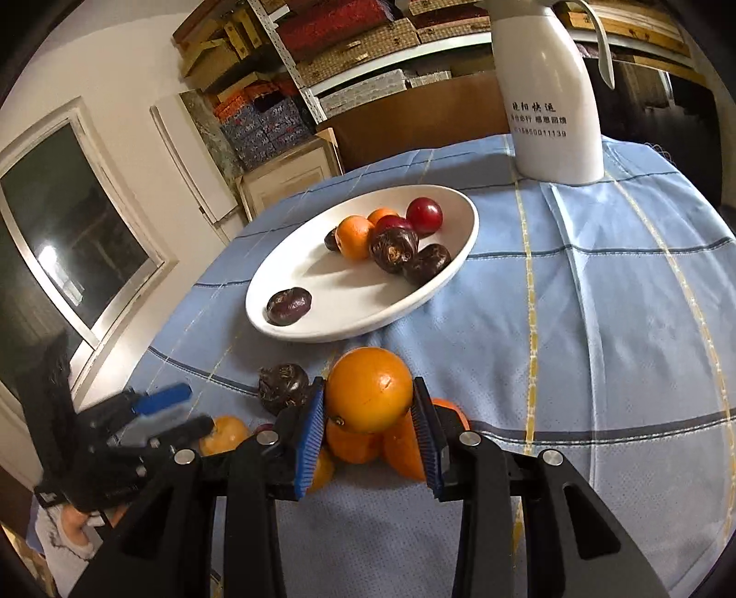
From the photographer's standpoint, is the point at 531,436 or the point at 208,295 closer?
the point at 531,436

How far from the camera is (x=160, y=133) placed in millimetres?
925

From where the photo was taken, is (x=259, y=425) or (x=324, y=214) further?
(x=324, y=214)

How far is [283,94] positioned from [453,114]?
0.915 m

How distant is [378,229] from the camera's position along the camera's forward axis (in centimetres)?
26.3

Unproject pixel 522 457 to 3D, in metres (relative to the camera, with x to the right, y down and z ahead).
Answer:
(0.046, 0.043, 0.069)

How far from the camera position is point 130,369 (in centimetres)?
89.2

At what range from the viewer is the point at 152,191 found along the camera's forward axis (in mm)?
979

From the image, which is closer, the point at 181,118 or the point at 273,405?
the point at 273,405

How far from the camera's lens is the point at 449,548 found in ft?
0.335

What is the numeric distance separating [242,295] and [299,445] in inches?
14.34

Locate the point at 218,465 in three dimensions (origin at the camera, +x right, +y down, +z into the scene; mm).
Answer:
(-44, 44, 65)

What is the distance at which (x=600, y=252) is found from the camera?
187 millimetres

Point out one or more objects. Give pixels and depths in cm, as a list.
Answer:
- orange [368, 388]: 10.9 cm
- blue quilted cloth [598, 322]: 15.1 cm
- tall white jug [551, 115]: 22.0 cm
- shallow oval white plate [284, 271]: 34.5 cm
- dark fruit [283, 384]: 19.9 cm

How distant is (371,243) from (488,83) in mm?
1026

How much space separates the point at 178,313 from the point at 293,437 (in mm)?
514

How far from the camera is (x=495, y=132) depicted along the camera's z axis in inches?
33.72

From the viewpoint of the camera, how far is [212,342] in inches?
13.15
